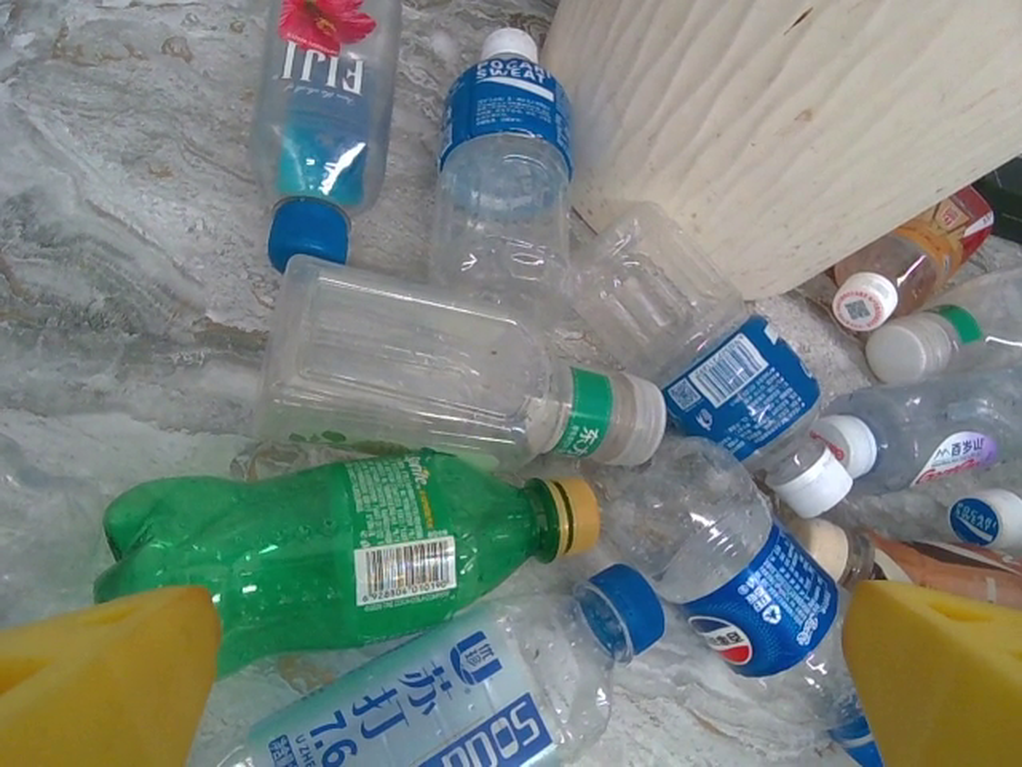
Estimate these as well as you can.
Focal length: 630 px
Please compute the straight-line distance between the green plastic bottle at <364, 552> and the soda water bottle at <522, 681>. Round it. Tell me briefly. Roughly 6 centimeters.
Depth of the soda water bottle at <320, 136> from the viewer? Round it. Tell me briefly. Roughly 25 centimeters.
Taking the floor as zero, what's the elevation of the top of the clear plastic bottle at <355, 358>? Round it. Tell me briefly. Its top is 6 centimeters up.
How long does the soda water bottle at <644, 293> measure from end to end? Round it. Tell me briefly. 16 centimeters.
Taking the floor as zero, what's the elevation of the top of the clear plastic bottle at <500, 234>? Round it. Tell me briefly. It reaches 6 centimeters.
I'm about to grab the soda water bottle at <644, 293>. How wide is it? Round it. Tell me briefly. About 6 centimeters.
